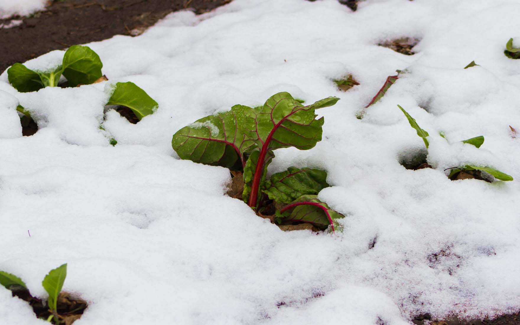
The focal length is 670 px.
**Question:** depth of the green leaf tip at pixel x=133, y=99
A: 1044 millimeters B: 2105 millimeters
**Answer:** A

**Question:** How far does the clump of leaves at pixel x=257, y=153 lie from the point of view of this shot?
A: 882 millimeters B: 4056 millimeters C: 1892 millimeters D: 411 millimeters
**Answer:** A

